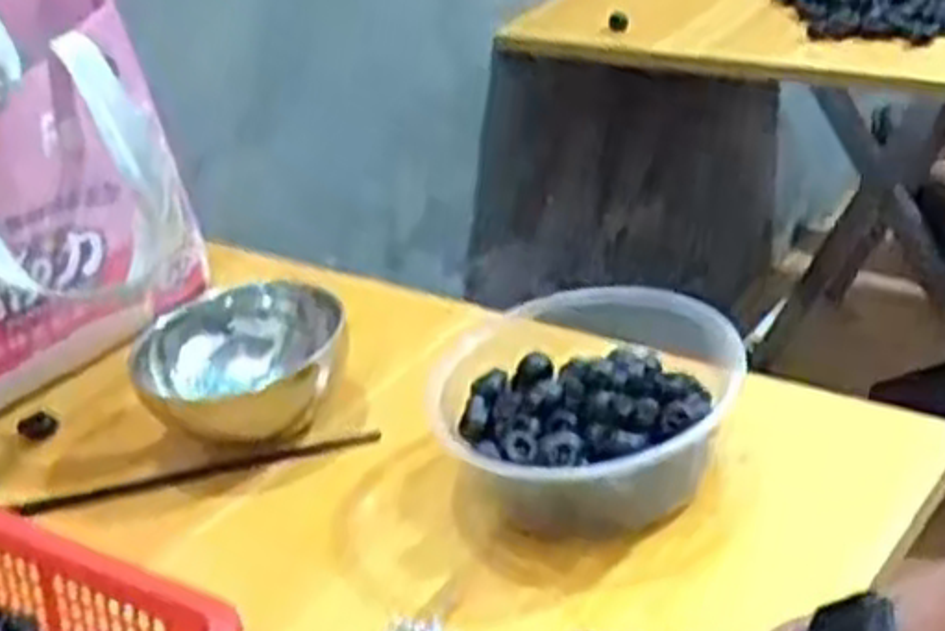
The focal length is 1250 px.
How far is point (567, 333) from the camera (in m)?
0.551
